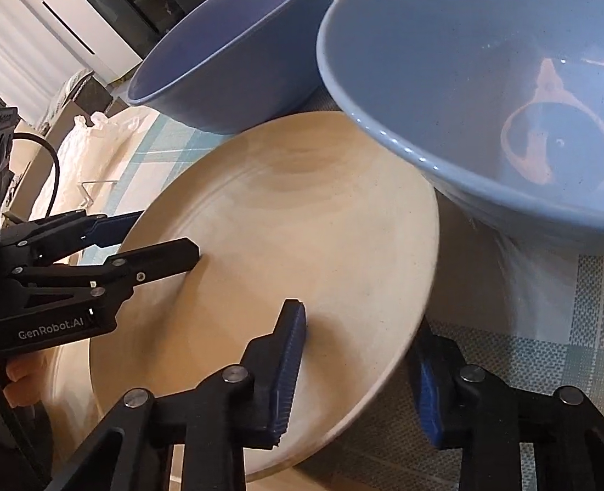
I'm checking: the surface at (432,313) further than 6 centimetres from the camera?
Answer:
yes
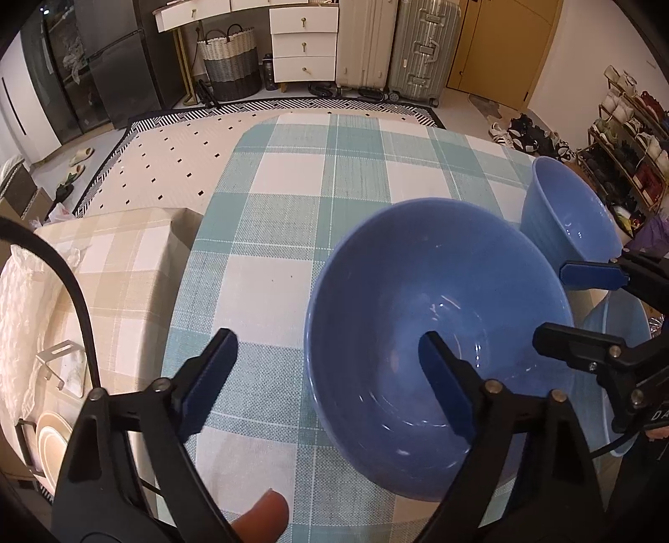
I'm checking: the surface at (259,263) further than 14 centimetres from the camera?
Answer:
yes
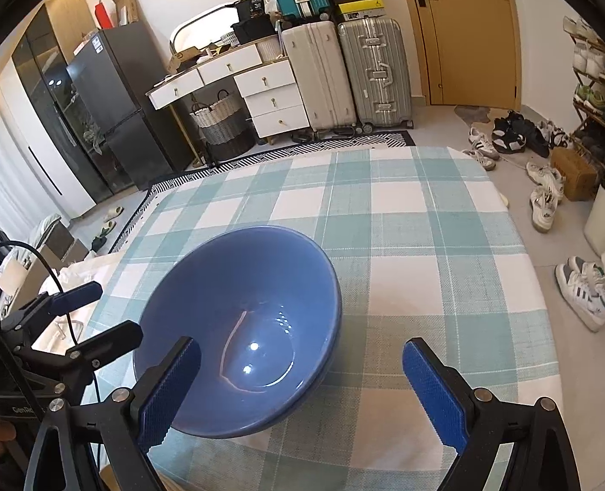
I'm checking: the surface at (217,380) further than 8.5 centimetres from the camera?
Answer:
yes
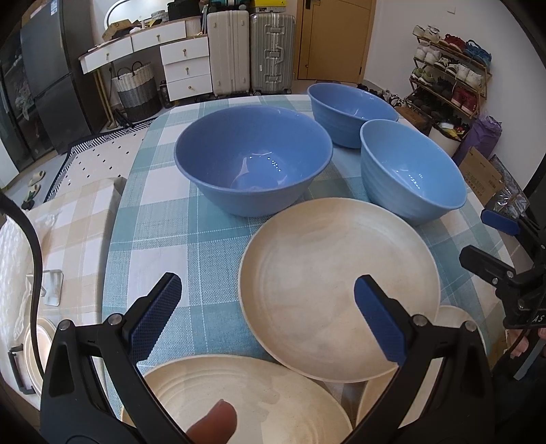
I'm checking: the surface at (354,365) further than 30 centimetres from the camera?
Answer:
no
